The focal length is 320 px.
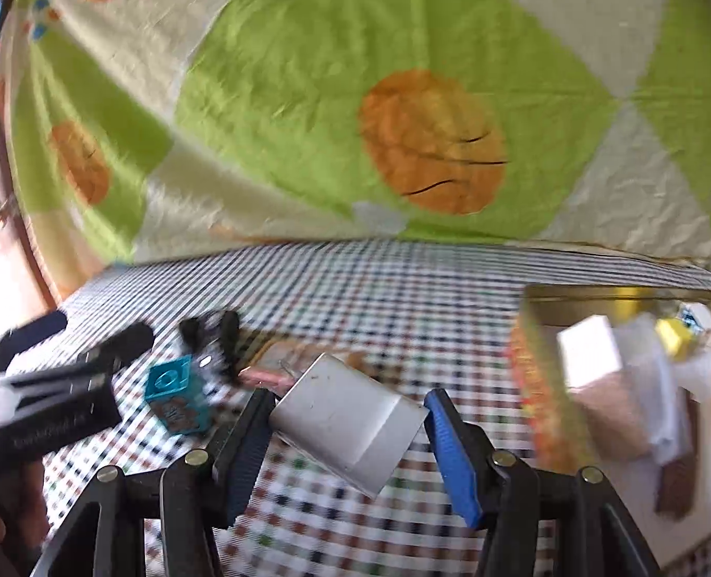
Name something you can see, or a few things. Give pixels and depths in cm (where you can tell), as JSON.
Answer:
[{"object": "white box", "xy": [587, 352], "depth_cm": 11.5}, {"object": "brown bar", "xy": [678, 479]}, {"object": "white charger block", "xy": [350, 425], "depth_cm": 10.0}, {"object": "gold tin tray", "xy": [605, 297], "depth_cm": 19.8}]

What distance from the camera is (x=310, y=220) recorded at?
39.9 centimetres

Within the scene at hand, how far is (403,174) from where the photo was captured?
323 mm

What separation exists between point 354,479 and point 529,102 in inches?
14.08

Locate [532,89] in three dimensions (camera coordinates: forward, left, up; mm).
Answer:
(249, -185, 212)

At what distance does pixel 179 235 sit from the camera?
1.338 ft

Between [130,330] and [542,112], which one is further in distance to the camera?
[542,112]

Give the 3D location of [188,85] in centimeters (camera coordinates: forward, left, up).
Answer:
(28.6, 19.3, 24.6)

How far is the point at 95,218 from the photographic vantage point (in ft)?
1.247

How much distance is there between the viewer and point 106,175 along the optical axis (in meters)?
0.355

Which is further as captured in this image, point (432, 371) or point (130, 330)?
point (432, 371)

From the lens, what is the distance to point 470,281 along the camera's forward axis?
310 millimetres

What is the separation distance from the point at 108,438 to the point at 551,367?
29.1cm

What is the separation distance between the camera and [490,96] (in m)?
0.264

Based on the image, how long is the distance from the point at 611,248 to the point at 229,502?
471mm

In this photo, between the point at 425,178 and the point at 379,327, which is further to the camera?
the point at 425,178

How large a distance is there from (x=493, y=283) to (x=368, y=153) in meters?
0.185

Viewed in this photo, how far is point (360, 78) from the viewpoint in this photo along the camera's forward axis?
274mm
